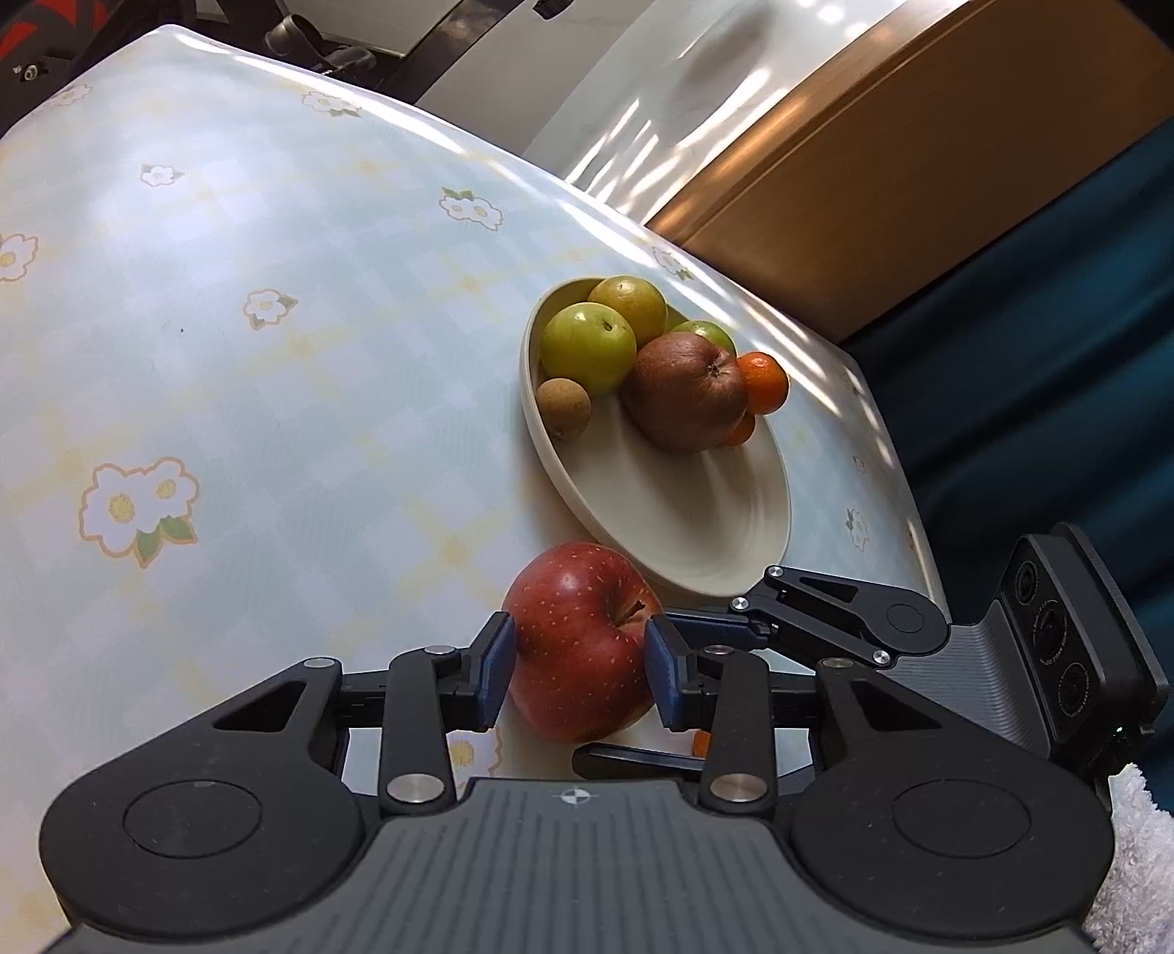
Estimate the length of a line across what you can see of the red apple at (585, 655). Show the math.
True span ≈ 6.3 cm
Edges: (576, 542), (592, 741)
Span in pixels = sqrt((592 - 576)^2 + (741 - 542)^2) = 200 px
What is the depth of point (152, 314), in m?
0.16
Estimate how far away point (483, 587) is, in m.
0.21
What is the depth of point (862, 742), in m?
0.06
